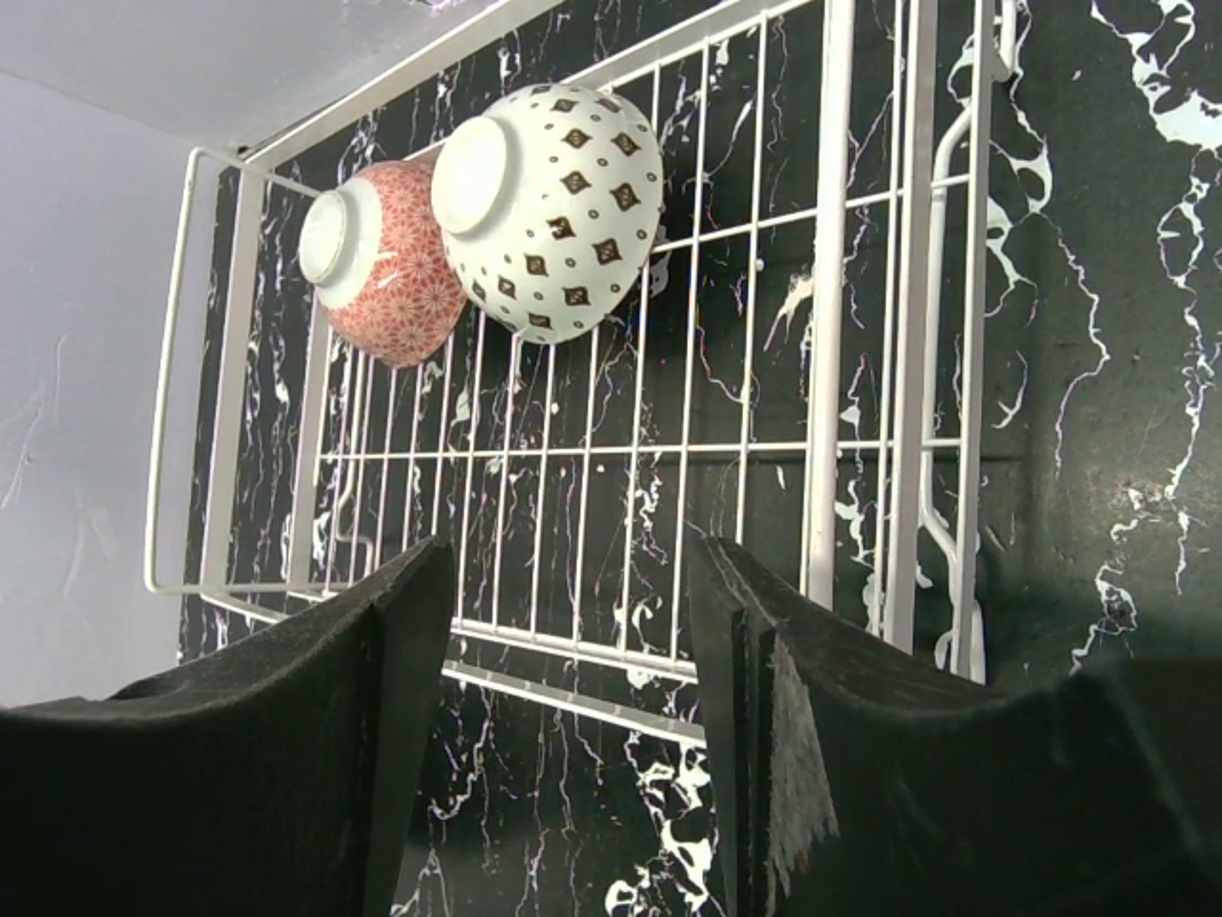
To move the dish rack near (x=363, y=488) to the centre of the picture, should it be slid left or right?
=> Right
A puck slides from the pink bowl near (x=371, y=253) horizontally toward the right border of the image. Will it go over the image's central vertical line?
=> Yes
